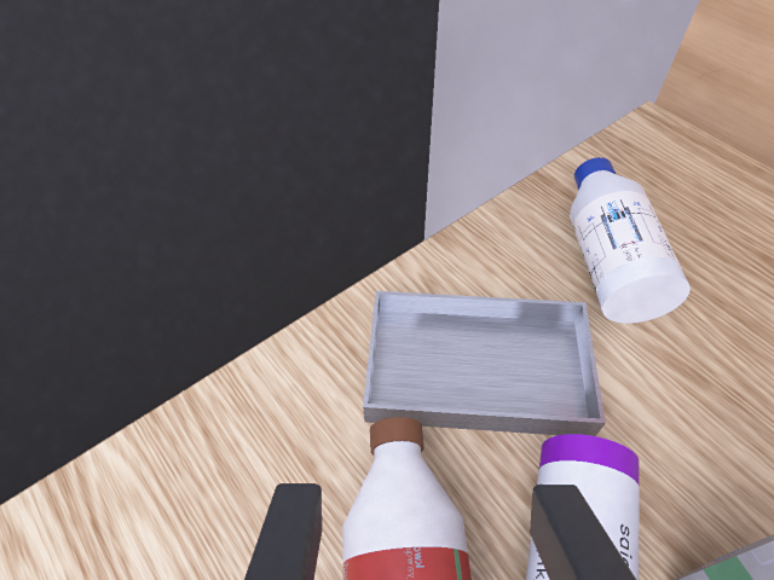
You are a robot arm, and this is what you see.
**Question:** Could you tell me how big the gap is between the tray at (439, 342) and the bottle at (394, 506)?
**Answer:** 1.3cm

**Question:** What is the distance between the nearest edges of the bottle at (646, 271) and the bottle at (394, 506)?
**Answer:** 15.3cm

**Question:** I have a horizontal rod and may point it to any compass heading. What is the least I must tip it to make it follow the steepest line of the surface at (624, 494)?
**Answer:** 30 degrees

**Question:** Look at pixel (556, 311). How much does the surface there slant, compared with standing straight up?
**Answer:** 0 degrees

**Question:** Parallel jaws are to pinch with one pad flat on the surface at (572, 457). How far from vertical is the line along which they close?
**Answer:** 32 degrees

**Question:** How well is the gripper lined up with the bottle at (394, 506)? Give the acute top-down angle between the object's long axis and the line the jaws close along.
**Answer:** 87 degrees

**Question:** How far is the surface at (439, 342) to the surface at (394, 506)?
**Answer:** 14.2cm

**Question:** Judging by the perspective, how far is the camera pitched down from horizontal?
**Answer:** 54 degrees

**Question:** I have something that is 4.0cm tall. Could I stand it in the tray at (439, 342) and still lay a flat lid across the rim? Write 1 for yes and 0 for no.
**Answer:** 0

